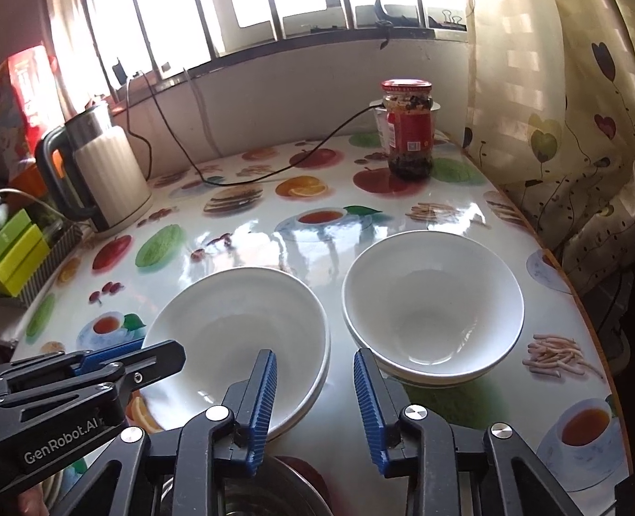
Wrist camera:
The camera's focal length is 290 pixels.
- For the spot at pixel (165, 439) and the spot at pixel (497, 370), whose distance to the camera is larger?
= spot at pixel (497, 370)
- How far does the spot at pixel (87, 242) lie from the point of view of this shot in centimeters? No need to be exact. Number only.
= 45
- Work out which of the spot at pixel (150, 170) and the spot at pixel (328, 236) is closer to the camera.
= spot at pixel (328, 236)
